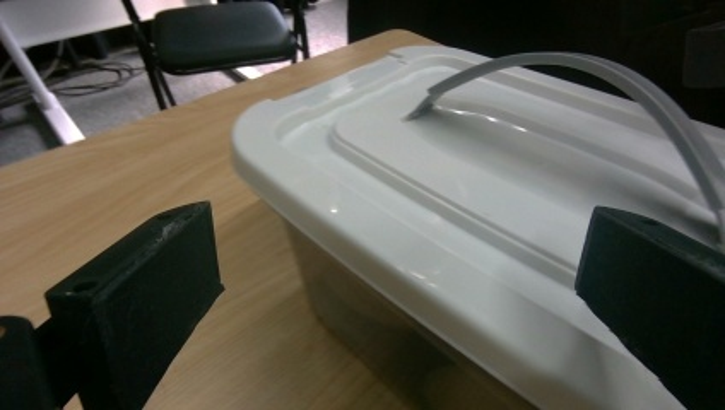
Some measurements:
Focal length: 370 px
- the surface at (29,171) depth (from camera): 0.34 meters
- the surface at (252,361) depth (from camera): 0.23 meters
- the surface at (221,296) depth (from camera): 0.26 meters
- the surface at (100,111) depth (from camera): 1.49 meters
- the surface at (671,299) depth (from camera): 0.07 meters
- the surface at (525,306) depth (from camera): 0.11 meters
